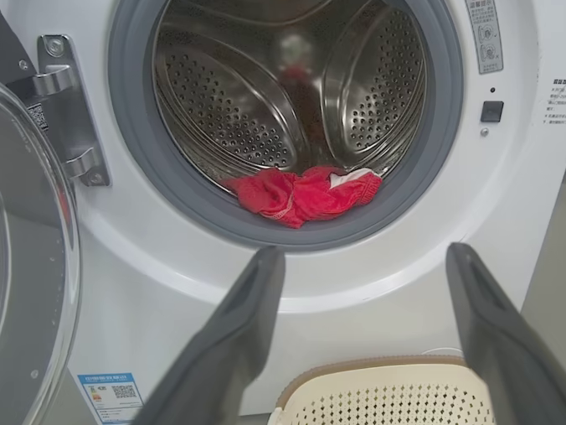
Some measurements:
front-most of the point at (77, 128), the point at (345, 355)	the point at (77, 128)
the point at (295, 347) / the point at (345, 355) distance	6.8 centimetres
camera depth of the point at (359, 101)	70.7 centimetres
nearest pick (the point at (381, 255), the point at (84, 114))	the point at (84, 114)
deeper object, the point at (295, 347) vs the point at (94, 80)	the point at (295, 347)
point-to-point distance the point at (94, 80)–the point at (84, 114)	3.2 centimetres
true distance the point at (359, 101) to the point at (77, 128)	45.9 centimetres
